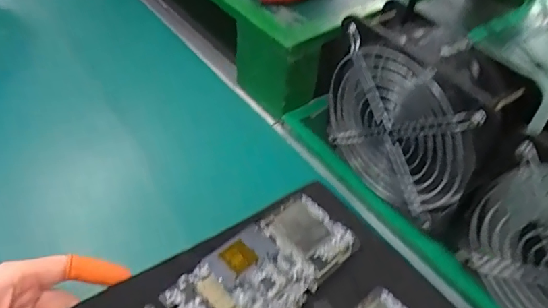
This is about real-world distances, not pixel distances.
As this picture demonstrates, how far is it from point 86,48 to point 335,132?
1.678 ft

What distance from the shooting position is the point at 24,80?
0.812 meters

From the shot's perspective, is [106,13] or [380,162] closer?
[380,162]

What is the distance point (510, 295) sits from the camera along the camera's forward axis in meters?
0.349

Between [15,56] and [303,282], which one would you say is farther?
[15,56]

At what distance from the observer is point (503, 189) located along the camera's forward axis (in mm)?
323

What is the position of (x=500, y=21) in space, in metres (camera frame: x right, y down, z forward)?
(0.303, -0.178, 0.643)

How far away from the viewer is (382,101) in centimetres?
37.8

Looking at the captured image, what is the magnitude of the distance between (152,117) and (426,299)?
28.05 inches

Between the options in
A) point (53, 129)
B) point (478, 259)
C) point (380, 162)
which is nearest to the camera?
point (478, 259)

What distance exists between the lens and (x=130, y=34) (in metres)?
0.764

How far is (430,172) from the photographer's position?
1.204ft

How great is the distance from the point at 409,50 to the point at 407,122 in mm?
54

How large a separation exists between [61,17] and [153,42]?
145 millimetres

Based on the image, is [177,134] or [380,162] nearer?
[380,162]

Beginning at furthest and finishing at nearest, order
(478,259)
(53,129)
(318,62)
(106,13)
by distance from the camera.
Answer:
1. (53,129)
2. (106,13)
3. (318,62)
4. (478,259)

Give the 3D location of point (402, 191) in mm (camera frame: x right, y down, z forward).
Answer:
(107, 31, 400)

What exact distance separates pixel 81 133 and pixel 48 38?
0.786 ft

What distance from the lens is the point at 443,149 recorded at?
1.135ft

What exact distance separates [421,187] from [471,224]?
0.150ft

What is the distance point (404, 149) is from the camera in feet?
1.244

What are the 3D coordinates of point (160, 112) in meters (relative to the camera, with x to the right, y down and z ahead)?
(-0.231, -0.085, 0.959)

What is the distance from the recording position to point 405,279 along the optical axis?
416mm
